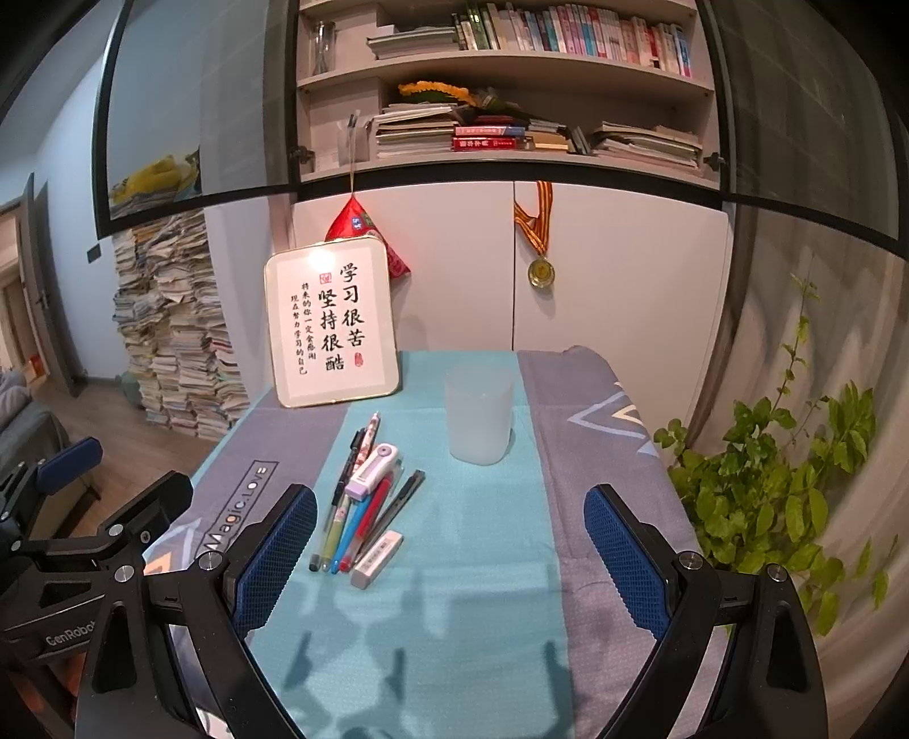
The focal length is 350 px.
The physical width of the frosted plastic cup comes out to 69 mm.
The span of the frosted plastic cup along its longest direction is 113 mm.
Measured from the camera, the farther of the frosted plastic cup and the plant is the plant.
